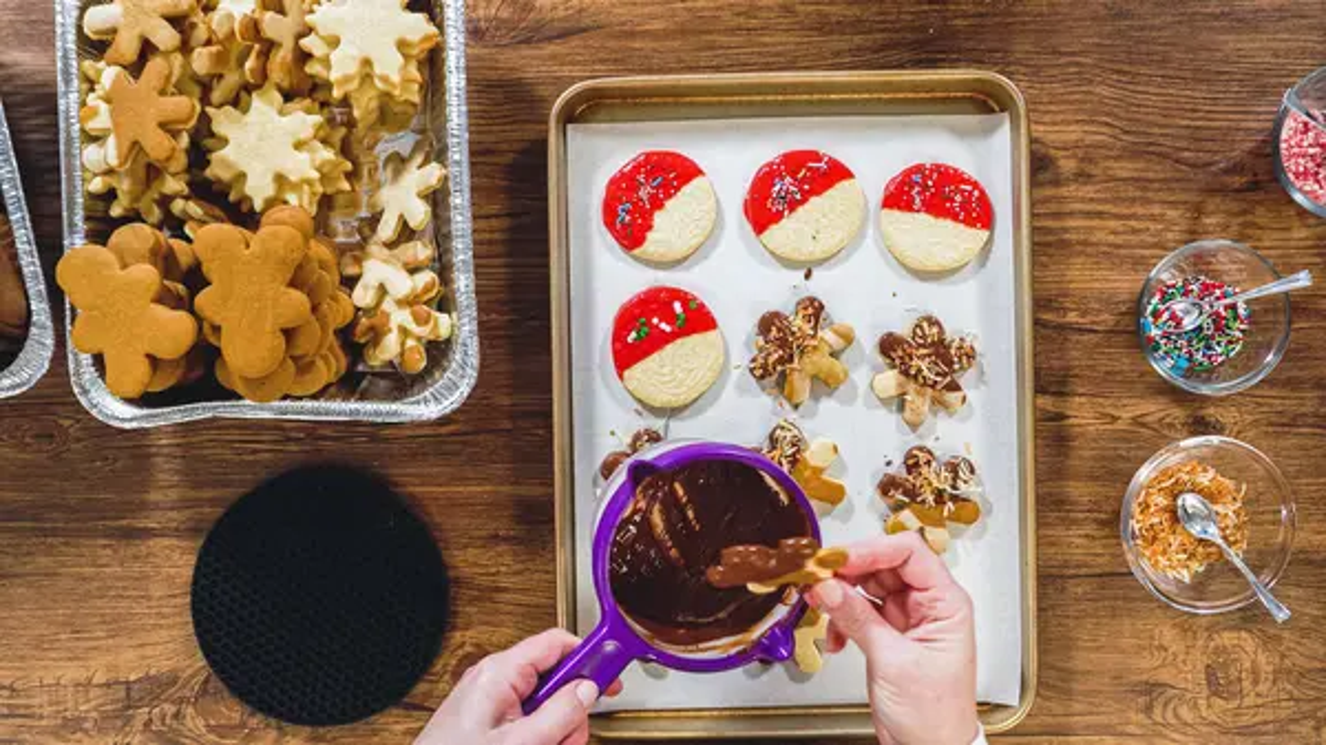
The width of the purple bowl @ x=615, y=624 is 13.4cm.
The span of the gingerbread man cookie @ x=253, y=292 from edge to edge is 8.7cm.
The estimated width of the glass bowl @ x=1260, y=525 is 12.1cm.
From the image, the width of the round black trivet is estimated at 17.8cm.
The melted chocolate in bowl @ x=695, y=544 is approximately 11.7cm in width.
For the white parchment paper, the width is 31.5cm.
